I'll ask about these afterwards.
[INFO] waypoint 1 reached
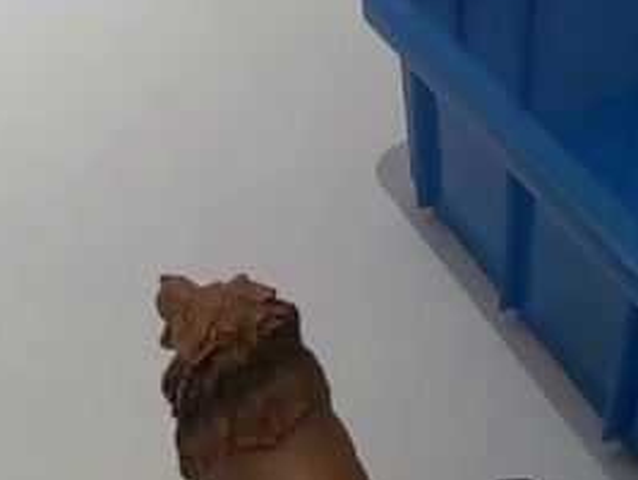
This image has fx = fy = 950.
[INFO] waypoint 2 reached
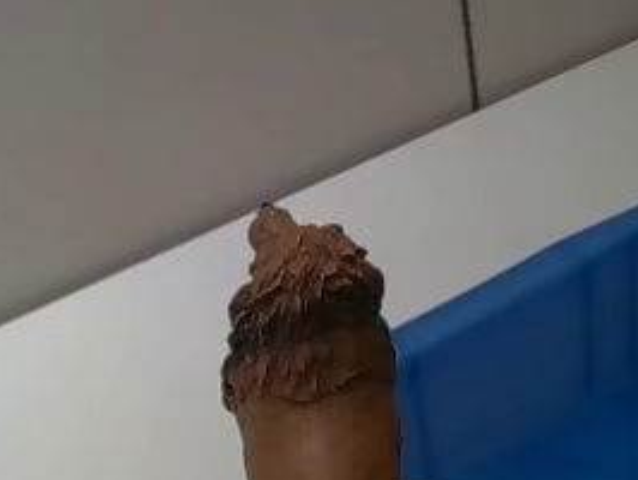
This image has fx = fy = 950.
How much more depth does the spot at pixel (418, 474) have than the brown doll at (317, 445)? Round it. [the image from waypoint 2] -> 6 inches.
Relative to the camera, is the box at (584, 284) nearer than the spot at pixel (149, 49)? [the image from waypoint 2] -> Yes.
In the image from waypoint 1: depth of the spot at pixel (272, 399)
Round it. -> 7 inches.
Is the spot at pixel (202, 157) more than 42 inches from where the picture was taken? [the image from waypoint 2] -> No.
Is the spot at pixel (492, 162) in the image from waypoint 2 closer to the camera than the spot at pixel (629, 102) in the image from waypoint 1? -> No.
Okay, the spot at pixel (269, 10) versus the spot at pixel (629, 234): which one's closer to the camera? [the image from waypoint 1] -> The spot at pixel (629, 234).
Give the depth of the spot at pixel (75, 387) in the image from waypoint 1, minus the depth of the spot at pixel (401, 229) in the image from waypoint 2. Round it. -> -9 inches.
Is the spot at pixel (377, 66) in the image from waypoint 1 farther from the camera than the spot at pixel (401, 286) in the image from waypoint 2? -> No.
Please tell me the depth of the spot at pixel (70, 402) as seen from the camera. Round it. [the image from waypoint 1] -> 10 inches.
